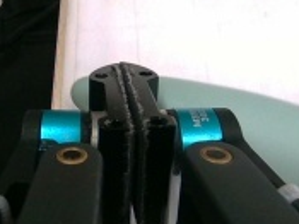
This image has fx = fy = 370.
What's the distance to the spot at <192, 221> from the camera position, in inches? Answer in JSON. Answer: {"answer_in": 2.9}
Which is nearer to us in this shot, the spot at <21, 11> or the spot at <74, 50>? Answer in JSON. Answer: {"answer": "spot at <74, 50>"}
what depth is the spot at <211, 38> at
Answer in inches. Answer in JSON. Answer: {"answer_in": 5.7}
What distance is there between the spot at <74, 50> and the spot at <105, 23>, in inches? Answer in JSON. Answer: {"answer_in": 0.7}
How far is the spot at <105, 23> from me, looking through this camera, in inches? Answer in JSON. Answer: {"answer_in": 5.8}
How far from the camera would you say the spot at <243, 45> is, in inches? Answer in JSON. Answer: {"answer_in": 5.7}
